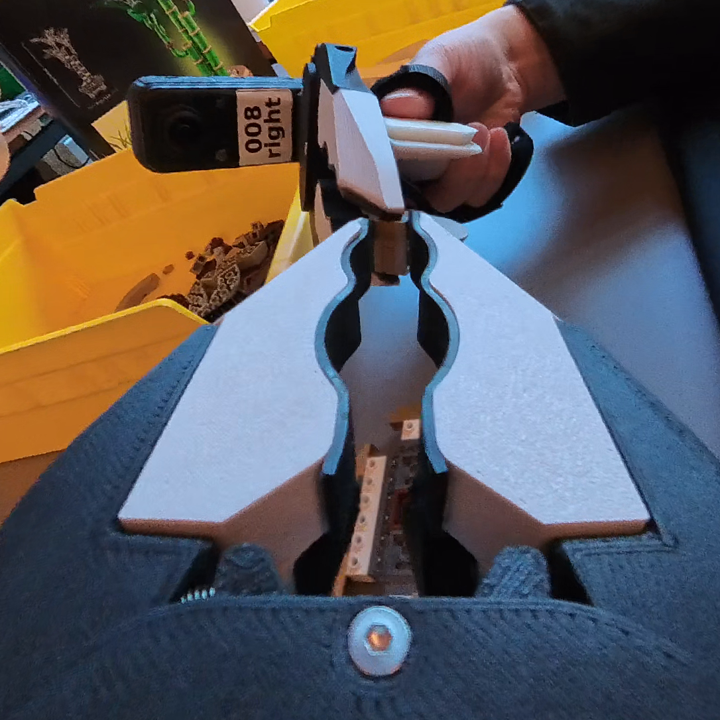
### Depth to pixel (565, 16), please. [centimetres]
I'd estimate 26.1 cm.

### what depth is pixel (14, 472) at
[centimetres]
Pixel (14, 472) sits about 39.3 cm away.

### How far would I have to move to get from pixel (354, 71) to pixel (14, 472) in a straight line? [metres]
~0.352 m

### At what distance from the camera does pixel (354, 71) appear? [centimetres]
Its depth is about 19.6 cm.

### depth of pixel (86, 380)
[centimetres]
29.7 cm from the camera.

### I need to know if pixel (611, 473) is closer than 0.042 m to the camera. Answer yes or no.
no

